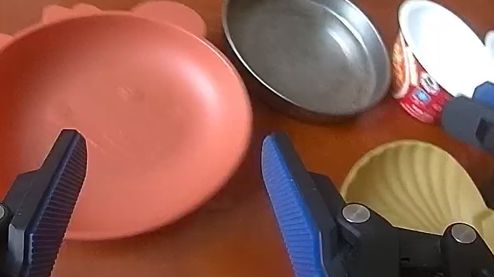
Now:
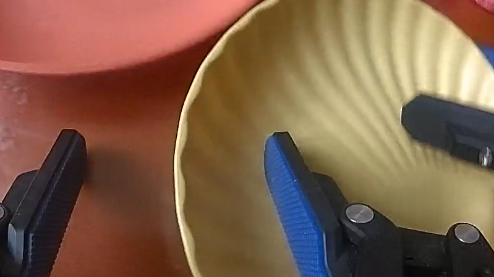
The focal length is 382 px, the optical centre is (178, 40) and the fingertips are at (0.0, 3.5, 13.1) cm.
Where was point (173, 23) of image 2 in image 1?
[168, 188]
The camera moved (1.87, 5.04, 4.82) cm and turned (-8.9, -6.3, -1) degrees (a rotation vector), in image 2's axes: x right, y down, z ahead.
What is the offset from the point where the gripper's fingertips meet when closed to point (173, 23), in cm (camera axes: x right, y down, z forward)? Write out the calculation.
Same point in image 1: (168, 188)
Lens distortion: too large to triangulate
Estimated depth: about 15.2 cm
Right of the camera = (x - centre x) * depth / focal length = (173 - 178) * 15.2 / 382 = -0.2 cm
Down from the camera = (y - centre y) * depth / focal length = (23 - 40) * 15.2 / 382 = -0.7 cm
From the fingertips = (right, down, depth) - fingertips = (-0.2, -0.7, 15.2) - (0.0, 3.5, 13.1) = (-0.2, -4.2, 2.1) cm
Between the fingers? no
